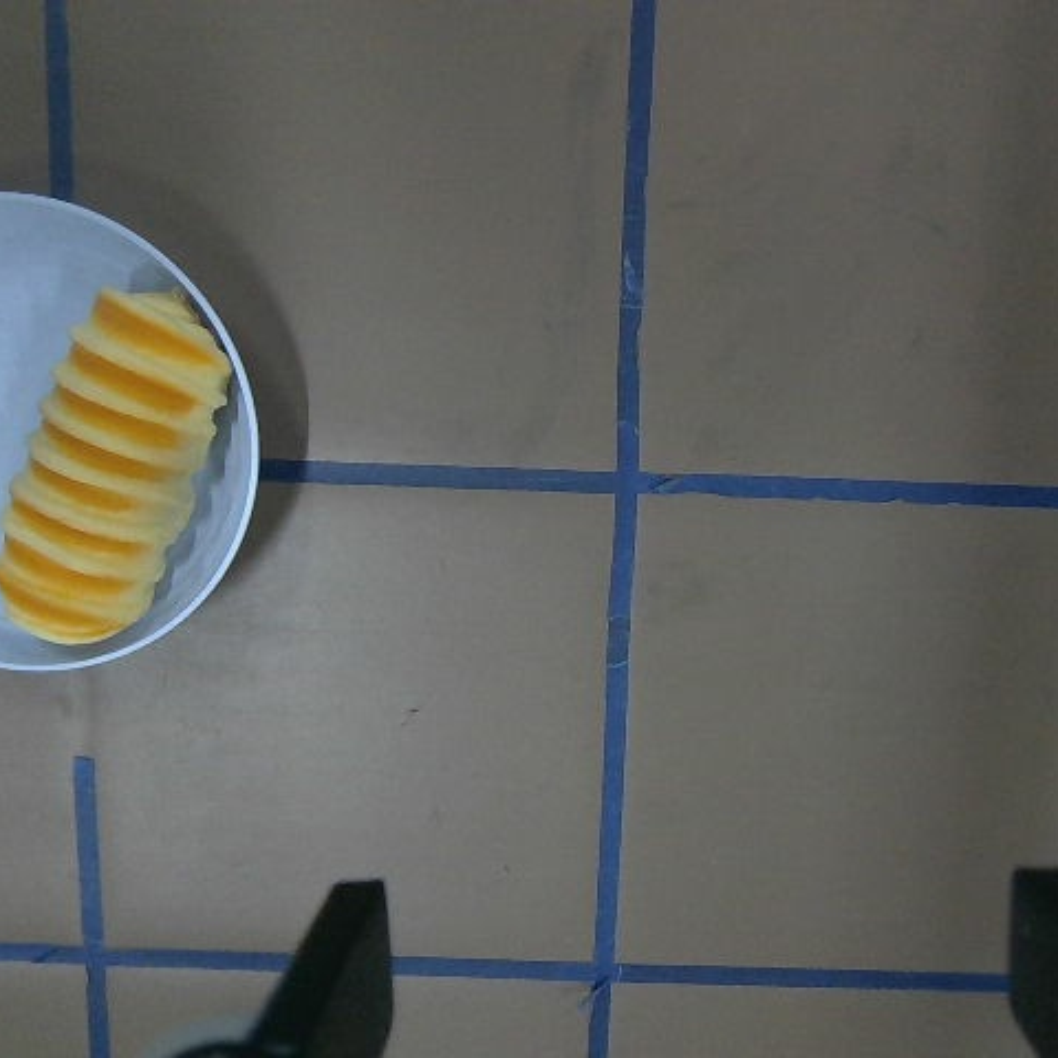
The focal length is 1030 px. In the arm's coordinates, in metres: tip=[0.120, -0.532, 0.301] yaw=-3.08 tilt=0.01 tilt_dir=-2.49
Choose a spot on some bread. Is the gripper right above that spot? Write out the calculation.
Bread: at (109, 470)
Spot straight below the gripper: (639, 586)
Gap right in the picture: about -0.214 m
Gap up in the picture: about 0.059 m
Picture right, in the arm's axes = (cos(yaw), sin(yaw)) = (cos(-3.08), sin(-3.08)) = (-0.998, -0.062)
Picture up, in the arm's axes = (-sin(yaw), cos(yaw)) = (0.062, -0.998)
Move = gap right * picture right + gap up * picture up = -0.214 * (-0.998, -0.062) + 0.059 * (0.062, -0.998) = (0.217, -0.046) m
New position = tip + move = (0.120, -0.532) + (0.217, -0.046) = (0.337, -0.578) m
Distance to move = sqrt(0.217^2 + (-0.046)^2) = 0.222 m
Lined up (within 0.02 m)? 0.222 >= 0.02, so no
